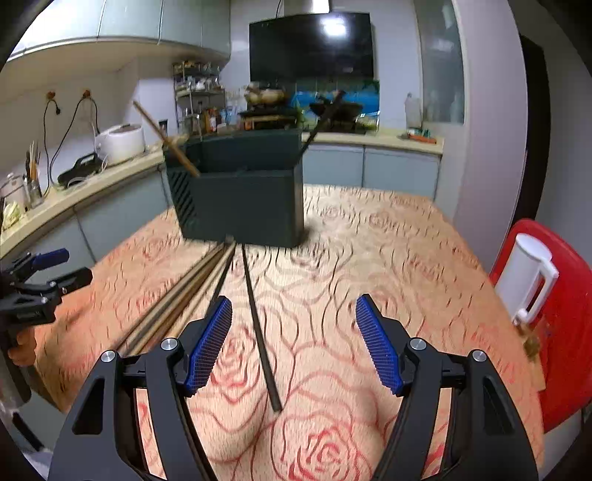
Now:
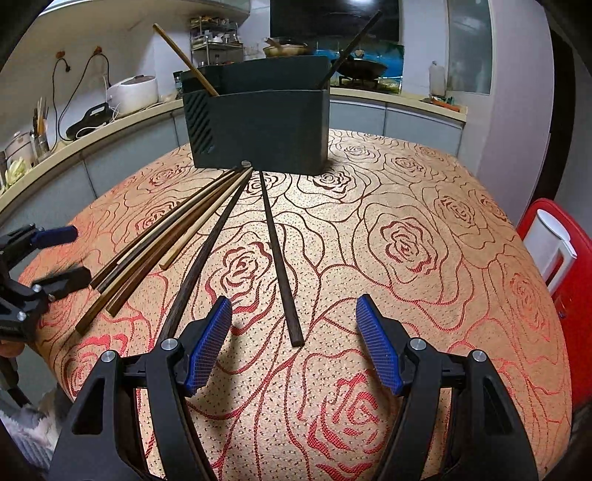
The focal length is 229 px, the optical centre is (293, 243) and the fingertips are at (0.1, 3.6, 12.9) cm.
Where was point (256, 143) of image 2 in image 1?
[237, 221]
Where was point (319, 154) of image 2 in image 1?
[294, 230]
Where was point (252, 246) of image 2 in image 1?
[239, 331]
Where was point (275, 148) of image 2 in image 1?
[254, 226]
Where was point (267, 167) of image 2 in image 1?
[249, 242]
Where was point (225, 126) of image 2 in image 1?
[208, 204]
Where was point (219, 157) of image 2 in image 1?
[205, 232]
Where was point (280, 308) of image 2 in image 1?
[263, 384]
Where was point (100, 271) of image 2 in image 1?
[112, 347]
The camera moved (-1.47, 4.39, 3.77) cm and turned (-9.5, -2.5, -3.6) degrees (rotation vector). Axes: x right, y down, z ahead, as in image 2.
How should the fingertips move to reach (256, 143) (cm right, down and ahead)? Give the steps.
Match in image 1: (237, 221)
Lens distortion: too large to triangulate
Estimated depth ≈ 28.1 cm
Right of the camera ≈ -5.0 cm
Down from the camera ≈ -13.2 cm
From the fingertips = (right, down, depth) - fingertips = (-5.0, -13.2, 28.1) - (0.1, 3.6, 12.9) = (-5.1, -16.8, 15.2) cm
Between the fingers? no
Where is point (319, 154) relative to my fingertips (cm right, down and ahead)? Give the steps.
Match in image 1: (294, 230)
Lens distortion: too large to triangulate
Estimated depth ≈ 27.3 cm
Right of the camera ≈ 3.2 cm
Down from the camera ≈ -11.2 cm
From the fingertips = (right, down, depth) - fingertips = (3.2, -11.2, 27.3) - (0.1, 3.6, 12.9) = (3.1, -14.8, 14.4) cm
Between the fingers? no
